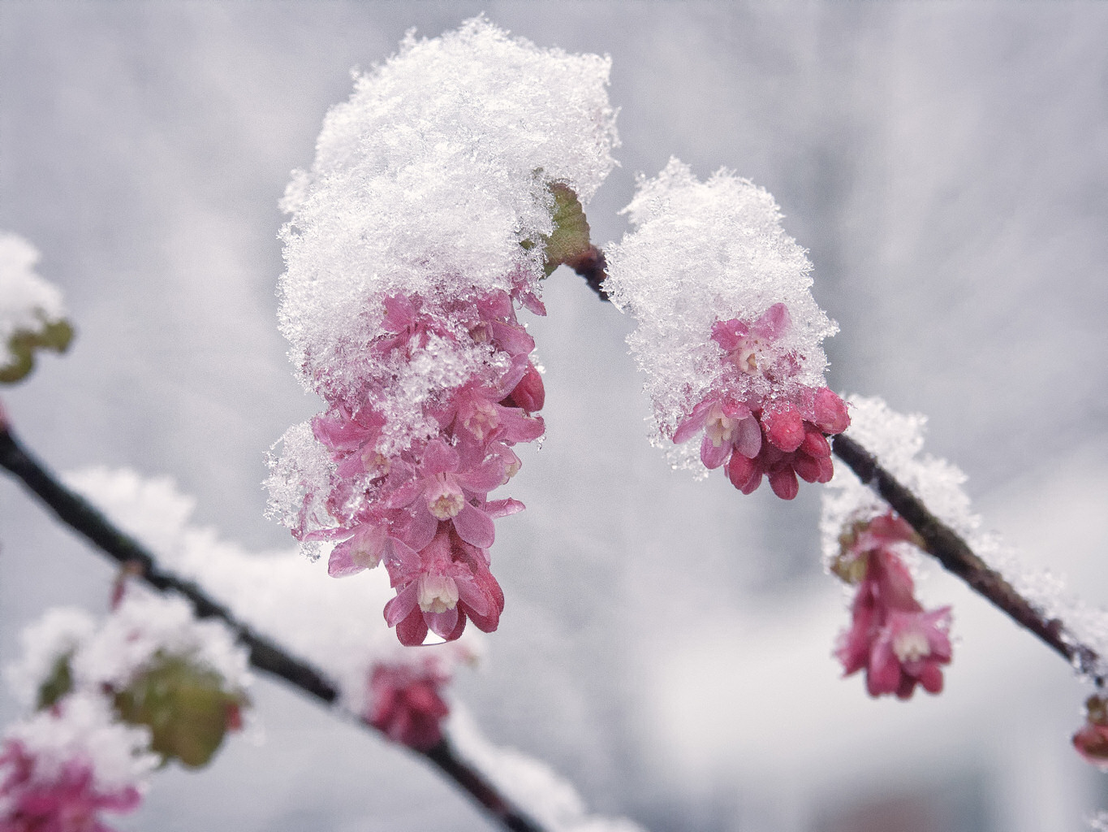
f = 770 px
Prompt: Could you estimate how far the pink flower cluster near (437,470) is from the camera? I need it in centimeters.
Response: Approximately 7.9cm.

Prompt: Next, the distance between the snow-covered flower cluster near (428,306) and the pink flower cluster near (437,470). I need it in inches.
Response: It's about 0.7in.

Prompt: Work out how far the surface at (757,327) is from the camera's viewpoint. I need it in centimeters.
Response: Roughly 8.6cm.

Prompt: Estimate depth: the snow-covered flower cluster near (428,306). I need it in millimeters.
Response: It's roughly 81mm from the lens.

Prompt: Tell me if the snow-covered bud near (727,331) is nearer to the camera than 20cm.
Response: yep

